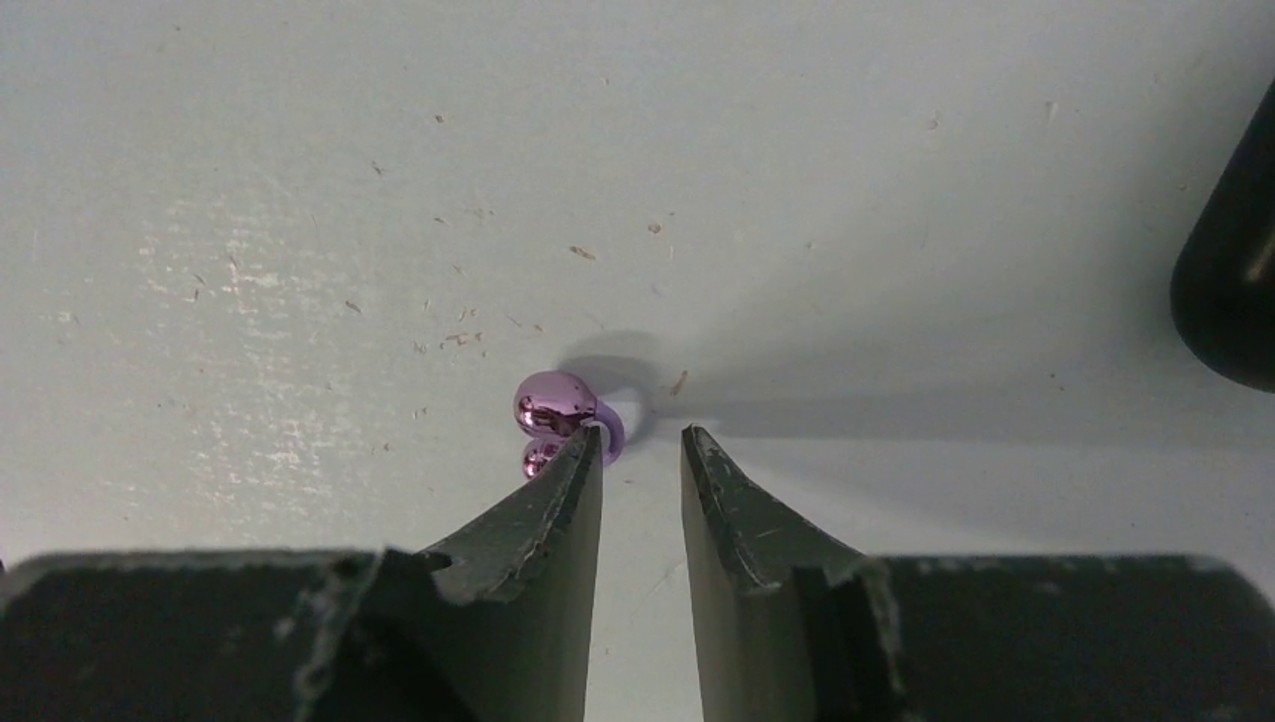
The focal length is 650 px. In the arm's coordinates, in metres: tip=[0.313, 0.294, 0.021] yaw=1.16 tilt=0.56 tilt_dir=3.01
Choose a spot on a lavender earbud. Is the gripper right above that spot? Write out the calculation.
Lavender earbud: at (554, 409)
Where the gripper would land: (646, 422)
Error right in the picture ~ -0.021 m
Error up in the picture ~ 0.004 m
Picture right, in the arm's axes = (cos(yaw), sin(yaw)) = (cos(1.16), sin(1.16)) = (0.399, 0.917)
Picture up, in the arm's axes = (-sin(yaw), cos(yaw)) = (-0.917, 0.399)
Move = error right * picture right + error up * picture up = -0.021 * (0.399, 0.917) + 0.004 * (-0.917, 0.399) = (-0.012, -0.018) m
Target = tip + move = (0.313, 0.294) + (-0.012, -0.018) = (0.301, 0.276) m
Length of the move = sqrt((-0.012)**2 + (-0.018)**2) = 0.022 m
Lined up (within 0.02 m)? 0.022 >= 0.02, so no
